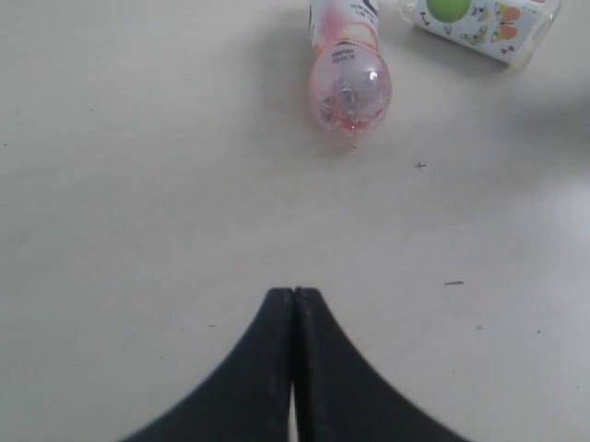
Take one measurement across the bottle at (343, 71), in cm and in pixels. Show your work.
Real span ≈ 5.9 cm
Edge pixels: (312, 71), (387, 71)
Apparent span = 387 - 312 = 75 px
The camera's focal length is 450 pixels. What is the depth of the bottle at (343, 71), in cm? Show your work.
Depth = focal length · real span / apparent span = 450 · 5.9 / 75 = 35.4 cm
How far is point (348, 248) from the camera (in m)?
0.321
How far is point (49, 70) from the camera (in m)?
0.409
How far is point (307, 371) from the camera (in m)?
0.081
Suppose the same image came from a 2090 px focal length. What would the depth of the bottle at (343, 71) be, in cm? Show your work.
Depth = focal length · real span / apparent span = 2090 · 5.9 / 75 = 164.4 cm
